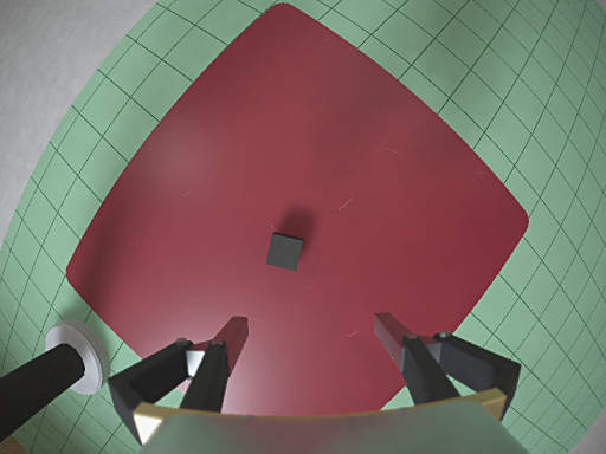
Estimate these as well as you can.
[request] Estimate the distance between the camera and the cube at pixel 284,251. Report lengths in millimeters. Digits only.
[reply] 239
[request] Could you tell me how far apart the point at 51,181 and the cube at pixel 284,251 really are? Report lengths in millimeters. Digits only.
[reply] 280
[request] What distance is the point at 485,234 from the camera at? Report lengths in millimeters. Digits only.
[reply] 265
